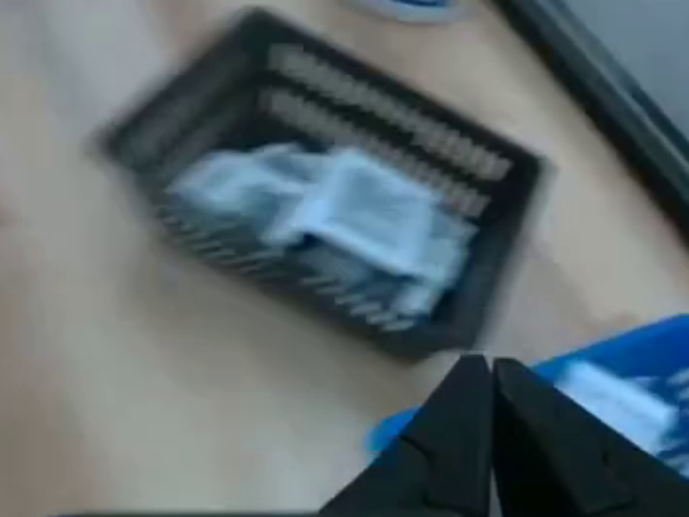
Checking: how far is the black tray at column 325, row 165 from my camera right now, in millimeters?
306 millimeters.
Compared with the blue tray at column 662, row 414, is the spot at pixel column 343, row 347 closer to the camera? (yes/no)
No.
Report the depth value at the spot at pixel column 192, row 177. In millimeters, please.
296 millimeters.
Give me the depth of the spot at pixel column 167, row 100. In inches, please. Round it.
10 inches.
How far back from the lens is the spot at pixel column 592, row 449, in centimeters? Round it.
7 centimeters.
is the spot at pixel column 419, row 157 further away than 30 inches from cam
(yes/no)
No.
